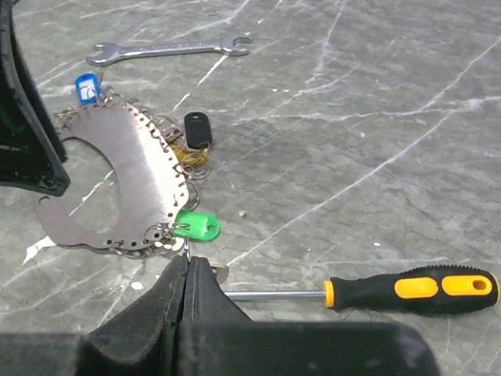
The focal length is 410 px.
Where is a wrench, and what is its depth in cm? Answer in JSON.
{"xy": [226, 46], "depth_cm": 42.9}
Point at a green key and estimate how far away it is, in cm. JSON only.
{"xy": [195, 223], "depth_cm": 30.9}
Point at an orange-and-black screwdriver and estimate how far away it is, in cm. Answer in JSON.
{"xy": [436, 290], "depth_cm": 24.2}
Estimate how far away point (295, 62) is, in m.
0.413
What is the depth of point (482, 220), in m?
0.298
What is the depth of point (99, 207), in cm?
32.7
